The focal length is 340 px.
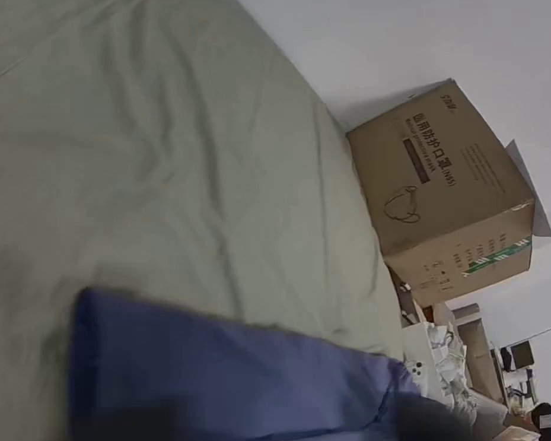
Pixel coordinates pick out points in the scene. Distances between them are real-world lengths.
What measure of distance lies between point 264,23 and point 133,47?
29.86 inches

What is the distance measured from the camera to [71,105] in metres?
0.234

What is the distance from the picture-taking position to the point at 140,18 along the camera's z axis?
375 mm

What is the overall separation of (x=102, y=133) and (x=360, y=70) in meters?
1.078

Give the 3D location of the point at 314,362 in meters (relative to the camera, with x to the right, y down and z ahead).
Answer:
(0.043, 0.160, 0.355)

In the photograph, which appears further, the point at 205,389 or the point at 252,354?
the point at 252,354

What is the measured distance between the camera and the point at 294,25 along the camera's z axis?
96.8cm

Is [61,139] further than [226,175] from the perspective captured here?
No

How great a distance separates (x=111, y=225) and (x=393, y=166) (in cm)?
105.4

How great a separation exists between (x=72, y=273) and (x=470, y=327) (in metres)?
2.059

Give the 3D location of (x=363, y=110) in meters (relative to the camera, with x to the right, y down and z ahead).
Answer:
(0.343, -0.440, 1.261)

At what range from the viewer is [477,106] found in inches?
48.32

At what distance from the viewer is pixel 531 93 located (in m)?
1.142

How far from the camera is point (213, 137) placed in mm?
402

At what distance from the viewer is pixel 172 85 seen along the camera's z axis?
37.4cm

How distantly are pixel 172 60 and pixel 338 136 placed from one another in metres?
0.851

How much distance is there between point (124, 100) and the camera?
0.292m

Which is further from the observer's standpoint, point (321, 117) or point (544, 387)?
point (544, 387)

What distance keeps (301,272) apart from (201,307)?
0.206m

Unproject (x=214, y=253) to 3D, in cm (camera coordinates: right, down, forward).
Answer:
(-5.7, 3.0, 31.1)

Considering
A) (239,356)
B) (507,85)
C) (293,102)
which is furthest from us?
(507,85)

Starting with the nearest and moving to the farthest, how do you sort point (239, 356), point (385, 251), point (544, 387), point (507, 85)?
point (239, 356) → point (385, 251) → point (507, 85) → point (544, 387)

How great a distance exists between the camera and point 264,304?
343mm
